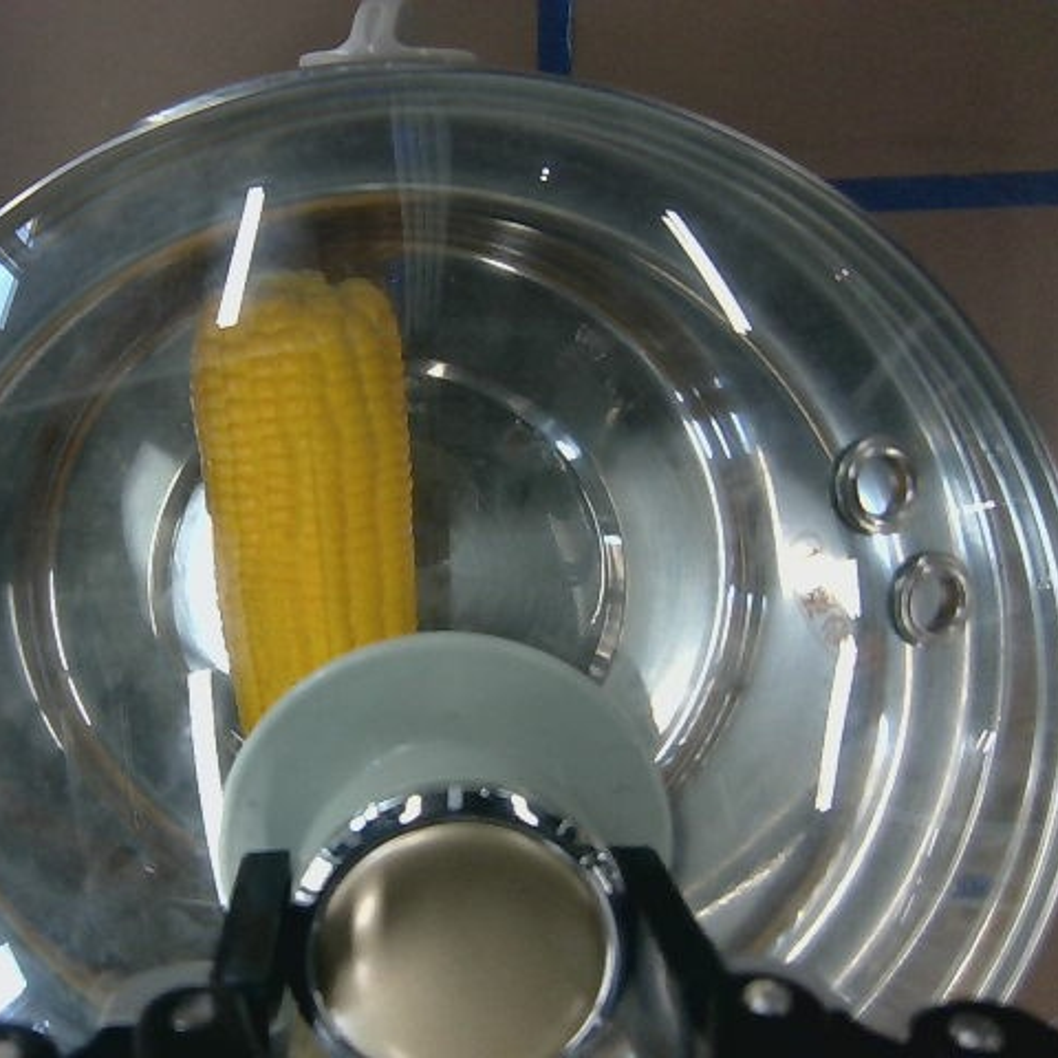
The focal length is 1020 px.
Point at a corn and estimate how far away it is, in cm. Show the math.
Pixel: (300, 384)
Endpoints: (211, 508), (408, 484)
Apparent span = √((408 − 211)² + (508 − 484)²) = 198 px
Physical span ≈ 4.6 cm
Distance from the camera = focal length × physical span / apparent span = 1020 × 4.6 / 198 = 23.7 cm
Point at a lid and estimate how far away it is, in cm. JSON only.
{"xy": [721, 463], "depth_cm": 26.2}
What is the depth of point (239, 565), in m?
0.239
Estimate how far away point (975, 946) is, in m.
0.202
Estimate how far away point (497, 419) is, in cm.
28.8
